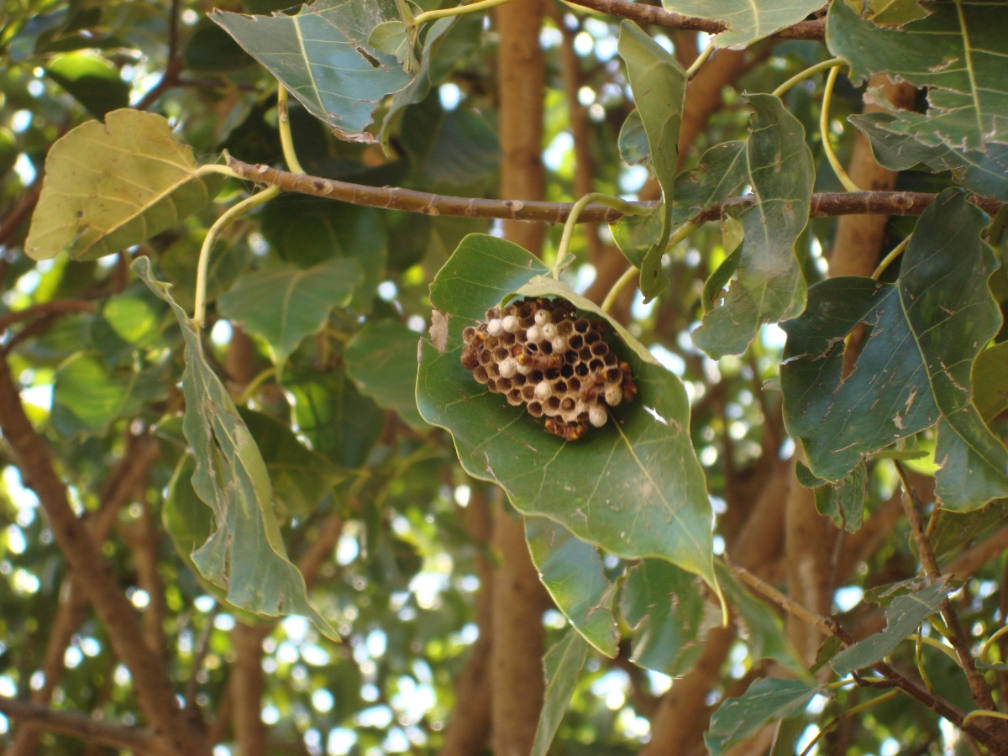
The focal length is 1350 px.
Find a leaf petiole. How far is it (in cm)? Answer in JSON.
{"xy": [210, 247], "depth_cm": 40.0}
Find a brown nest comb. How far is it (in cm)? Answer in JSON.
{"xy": [548, 364], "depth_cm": 34.9}
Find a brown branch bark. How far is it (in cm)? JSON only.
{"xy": [560, 211], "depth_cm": 37.4}
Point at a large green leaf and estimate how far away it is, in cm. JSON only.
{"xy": [233, 490], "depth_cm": 39.3}
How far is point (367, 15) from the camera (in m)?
0.415
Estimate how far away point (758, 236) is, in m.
0.362
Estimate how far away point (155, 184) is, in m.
0.448
